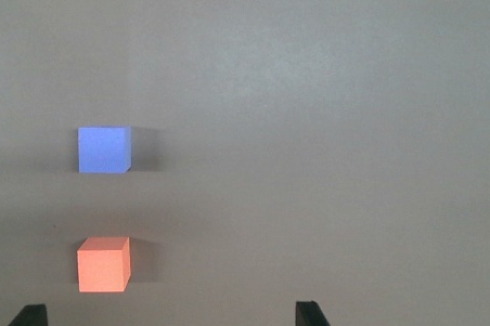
Could you tell me whether the blue block @ <104, 145> would fit into a gap 0.1 m wide? Yes or no?
yes
From the blue block @ <104, 145>, how far is the orange block @ <104, 270>, in m? Just the number.
0.173
